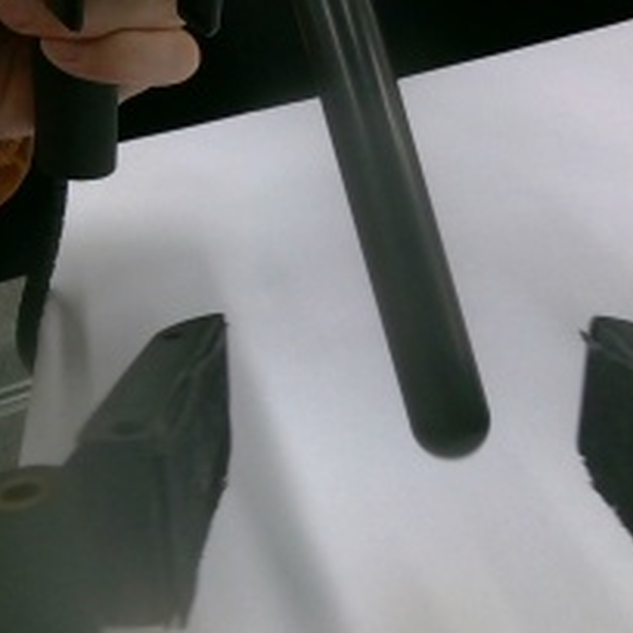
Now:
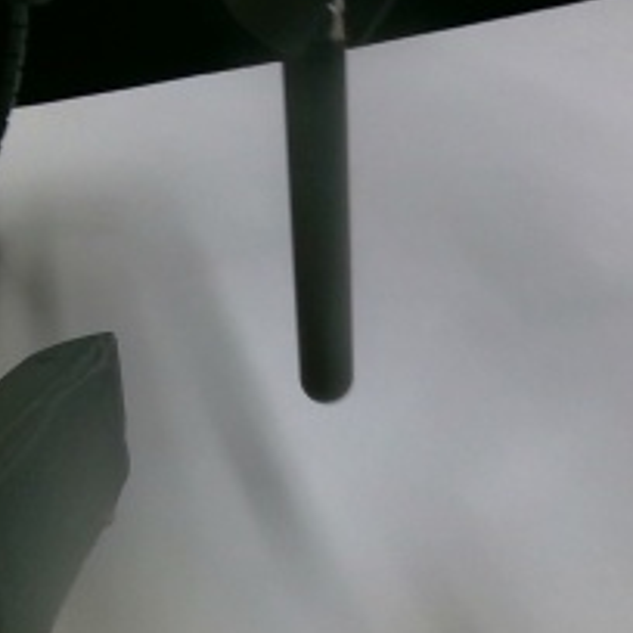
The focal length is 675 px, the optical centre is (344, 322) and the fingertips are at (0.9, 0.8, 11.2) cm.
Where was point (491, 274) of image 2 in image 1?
[539, 288]
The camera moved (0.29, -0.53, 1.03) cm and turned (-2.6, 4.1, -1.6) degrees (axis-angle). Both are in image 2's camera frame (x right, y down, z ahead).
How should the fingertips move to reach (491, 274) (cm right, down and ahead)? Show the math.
Same point in image 1: (539, 288)
Lens distortion: small
Without the rotation = (539, 288) rotated by (2.6, -4.1, 1.6) degrees = (489, 263)
Disparity in y = 263 − 274 = -11 px
Pixels from centre = 263 − 322 = -59 px
Depth = (focal length × move down − pixels from centre × move ahead) / disparity = (675 × (-0.53) − (-59) × 1.03) / (-11) = (-357.75 − (-60.77)) / (-11) = -296.98 / (-11) = 27.0 cm
Right of the camera = (x − centre x) × depth / focal length = (491 − 344) × 27.0 / 675 = 5.9 cm
Down from the camera = (y − centre y) × depth / focal length = (274 − 322) × 27.0 / 675 = -1.9 cm
Offset = (right, down, depth) − fingertips = (5.9, -1.9, 27.0) − (0.9, 0.8, 11.2) = (5.0, -2.7, 15.8) cm
Would the fingertips close on that exact spot? no
